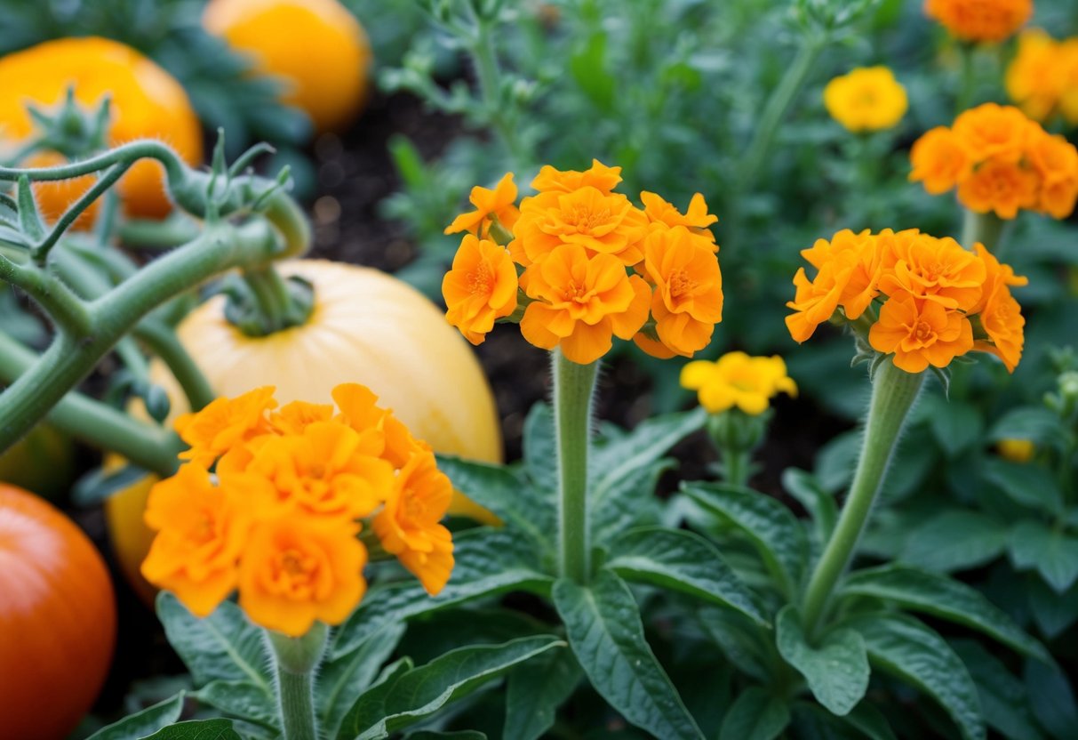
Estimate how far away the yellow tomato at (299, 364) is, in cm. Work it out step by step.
Endpoints: (106, 517), (483, 368)
True size ≈ 20.0 cm
Size in the image = √((483 - 106)² + (517 - 368)²) = 405 px
Focal length ≈ 1860 px
Distance from the camera = focal length · true size / size in the image = 1860 · 20.0 / 405 = 91.9 cm
